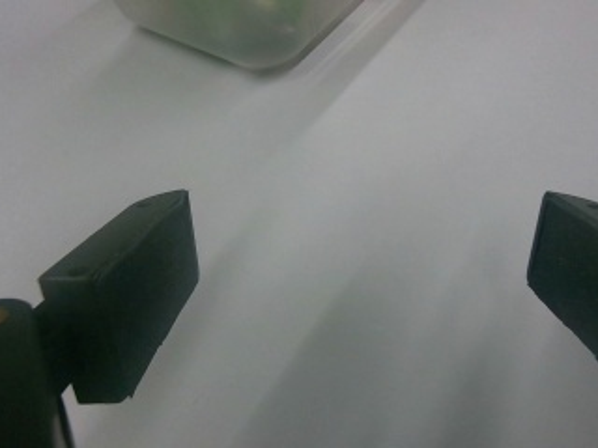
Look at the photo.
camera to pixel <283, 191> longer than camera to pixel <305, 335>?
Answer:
yes
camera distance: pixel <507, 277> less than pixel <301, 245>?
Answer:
yes
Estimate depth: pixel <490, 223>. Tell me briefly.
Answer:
Somewhere near 13.4 cm.
